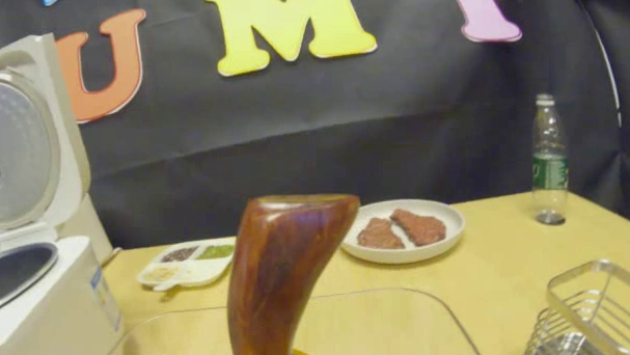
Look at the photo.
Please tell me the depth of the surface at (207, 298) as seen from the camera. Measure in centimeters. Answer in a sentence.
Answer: The estimated depth of the surface at (207, 298) from the camera is 40.4cm.
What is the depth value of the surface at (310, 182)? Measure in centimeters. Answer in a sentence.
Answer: The distance from the camera to the surface at (310, 182) is 70.9cm.
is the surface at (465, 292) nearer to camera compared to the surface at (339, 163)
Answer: Yes.
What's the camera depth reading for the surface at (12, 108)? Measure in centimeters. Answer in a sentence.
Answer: Relative to the camera, the surface at (12, 108) sits at a depth of 23.1cm.
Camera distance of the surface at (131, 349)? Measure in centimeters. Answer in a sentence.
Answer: Looking through the camera, the surface at (131, 349) is about 27.9cm away.
